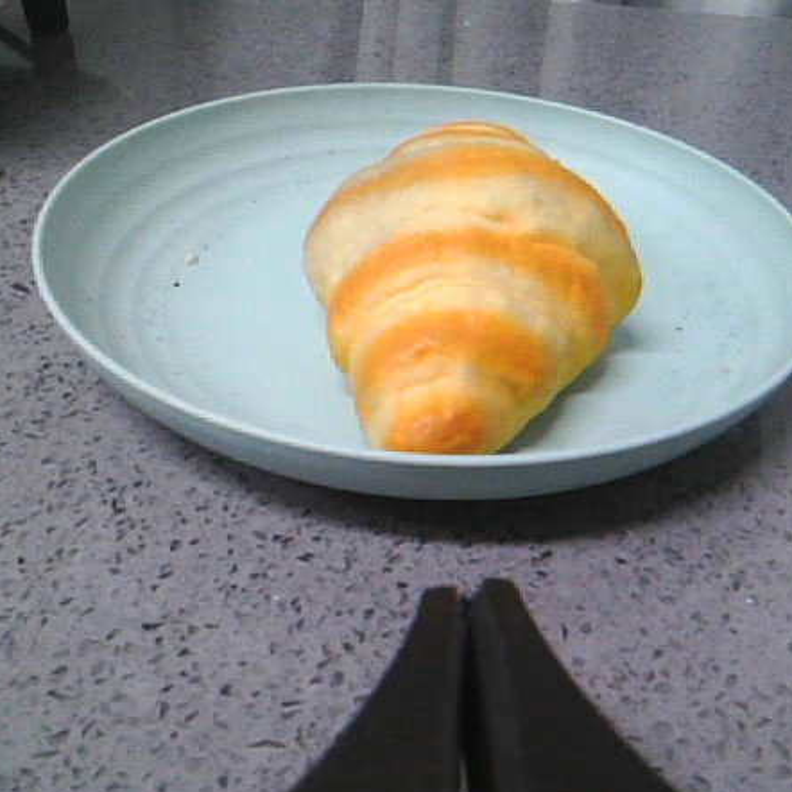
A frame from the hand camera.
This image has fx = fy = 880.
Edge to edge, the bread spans 7.5 cm.
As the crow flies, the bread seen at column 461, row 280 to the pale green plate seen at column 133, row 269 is 10.3 cm.
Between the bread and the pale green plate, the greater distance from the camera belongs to the pale green plate.
